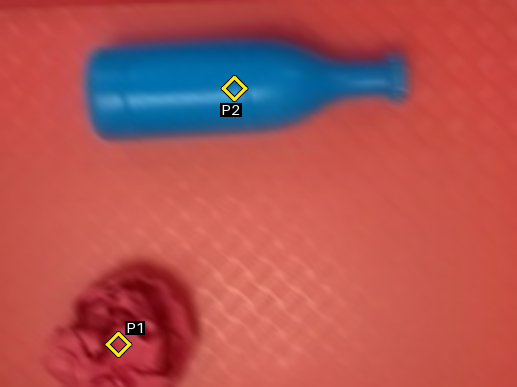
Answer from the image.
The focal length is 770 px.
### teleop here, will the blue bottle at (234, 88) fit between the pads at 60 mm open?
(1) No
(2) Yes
2

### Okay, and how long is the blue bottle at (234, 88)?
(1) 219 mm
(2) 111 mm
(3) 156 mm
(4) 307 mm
2

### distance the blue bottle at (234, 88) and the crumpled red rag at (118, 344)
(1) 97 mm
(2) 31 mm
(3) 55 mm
1

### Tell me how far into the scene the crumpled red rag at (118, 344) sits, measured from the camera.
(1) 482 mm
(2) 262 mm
2

